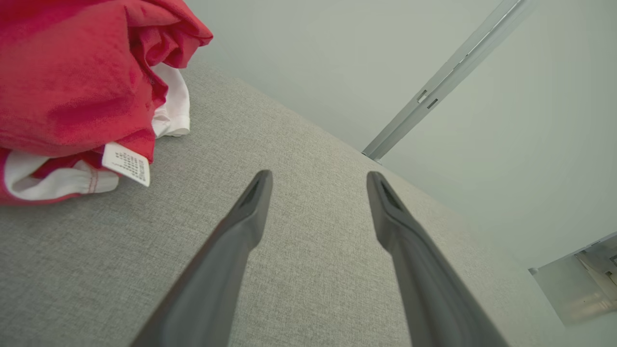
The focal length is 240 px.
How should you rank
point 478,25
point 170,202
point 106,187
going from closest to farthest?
point 106,187 < point 170,202 < point 478,25

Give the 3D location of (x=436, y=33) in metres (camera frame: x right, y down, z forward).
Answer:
(0.319, -0.333, 0.579)

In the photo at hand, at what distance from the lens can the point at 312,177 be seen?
30.3 centimetres

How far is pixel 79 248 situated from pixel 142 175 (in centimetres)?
6.1

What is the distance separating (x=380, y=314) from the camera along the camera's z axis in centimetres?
21.9

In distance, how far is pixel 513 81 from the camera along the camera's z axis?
0.63 metres

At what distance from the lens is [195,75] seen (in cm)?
32.9

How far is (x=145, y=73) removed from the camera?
0.19m

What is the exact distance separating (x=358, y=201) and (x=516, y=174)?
2.583 ft

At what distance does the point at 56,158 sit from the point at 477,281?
50.4cm

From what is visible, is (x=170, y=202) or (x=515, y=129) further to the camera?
(x=515, y=129)

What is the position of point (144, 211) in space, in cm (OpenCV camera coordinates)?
(-12.1, 3.3, 17.0)

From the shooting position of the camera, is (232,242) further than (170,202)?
No

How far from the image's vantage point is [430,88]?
2.171 feet

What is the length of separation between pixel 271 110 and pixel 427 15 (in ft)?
1.57

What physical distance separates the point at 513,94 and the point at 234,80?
748 mm

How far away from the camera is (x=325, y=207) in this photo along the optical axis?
0.28 metres

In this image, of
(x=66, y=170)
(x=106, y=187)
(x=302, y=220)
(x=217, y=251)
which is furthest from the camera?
(x=302, y=220)

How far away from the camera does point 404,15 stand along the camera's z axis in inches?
22.24

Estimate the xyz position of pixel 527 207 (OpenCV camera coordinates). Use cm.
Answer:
(81.4, 15.5, 85.2)

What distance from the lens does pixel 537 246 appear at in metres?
0.95

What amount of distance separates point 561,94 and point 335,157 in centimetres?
73.2
